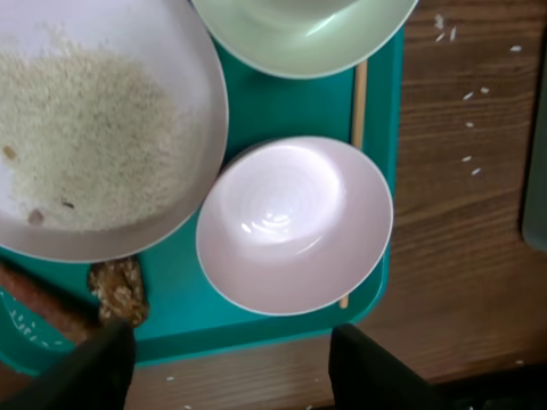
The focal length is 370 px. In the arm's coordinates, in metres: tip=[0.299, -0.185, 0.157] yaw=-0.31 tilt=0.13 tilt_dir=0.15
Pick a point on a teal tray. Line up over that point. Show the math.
Teal tray: pixel (198, 326)
Spot straight below the gripper: (205, 168)
Error right in the image ≈ -0.007 m
Error up in the image ≈ -0.139 m
Image right, in the arm's axes = (cos(yaw), sin(yaw)) = (cos(-0.31), sin(-0.31)) = (0.952, -0.305)
Image up, in the arm's axes = (-sin(yaw), cos(yaw)) = (0.305, 0.952)
Move = error right * image right + error up * image up = -0.007 * (0.952, -0.305) + (-0.139) * (0.305, 0.952) = (-0.049, -0.130) m
Goal = tip + move = (0.299, -0.185) + (-0.049, -0.130) = (0.250, -0.315) m
Length of the move = sqrt((-0.049)^2 + (-0.130)^2) = 0.139 m
Lined up before moving (within 0.02 m)? 0.139 >= 0.02, so no
